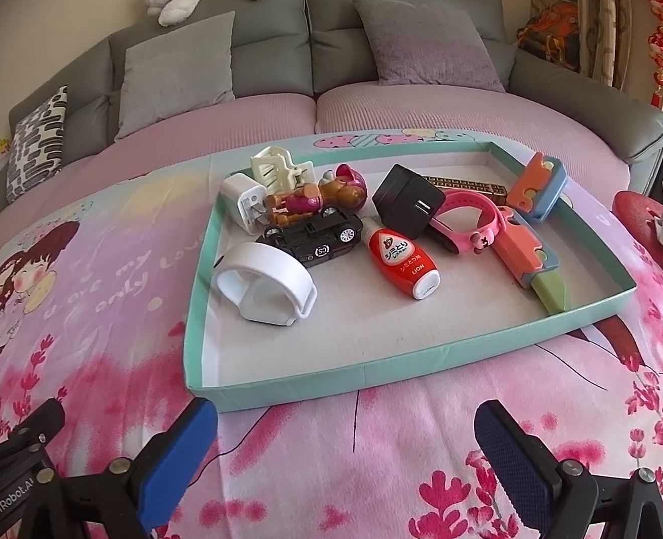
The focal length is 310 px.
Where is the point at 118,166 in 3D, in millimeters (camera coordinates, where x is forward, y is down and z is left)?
(539, -242, 465)

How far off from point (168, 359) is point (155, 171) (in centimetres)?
39.3

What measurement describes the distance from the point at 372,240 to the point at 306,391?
112 mm

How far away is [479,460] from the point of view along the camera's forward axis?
4.47 inches

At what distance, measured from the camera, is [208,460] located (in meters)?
0.126

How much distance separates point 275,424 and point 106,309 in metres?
0.194

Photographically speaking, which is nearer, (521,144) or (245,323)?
(245,323)

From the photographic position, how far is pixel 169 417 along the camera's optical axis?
144 millimetres

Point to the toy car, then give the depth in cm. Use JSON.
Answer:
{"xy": [315, 239], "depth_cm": 20.6}

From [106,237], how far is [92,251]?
0.98 inches

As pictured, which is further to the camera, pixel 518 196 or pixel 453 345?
pixel 518 196

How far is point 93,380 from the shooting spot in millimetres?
166

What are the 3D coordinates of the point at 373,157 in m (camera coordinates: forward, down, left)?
(0.307, -0.118, -0.042)

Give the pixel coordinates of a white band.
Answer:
[265, 284]

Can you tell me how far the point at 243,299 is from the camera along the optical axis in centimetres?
19.4

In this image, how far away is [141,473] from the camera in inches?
2.24

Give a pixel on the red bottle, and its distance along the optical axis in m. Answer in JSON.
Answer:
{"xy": [401, 259], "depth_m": 0.188}

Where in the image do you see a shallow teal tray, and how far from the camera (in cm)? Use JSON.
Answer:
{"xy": [388, 367], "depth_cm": 13.6}

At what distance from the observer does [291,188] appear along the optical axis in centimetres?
25.9

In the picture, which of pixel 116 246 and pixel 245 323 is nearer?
pixel 245 323

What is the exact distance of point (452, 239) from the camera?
0.200m
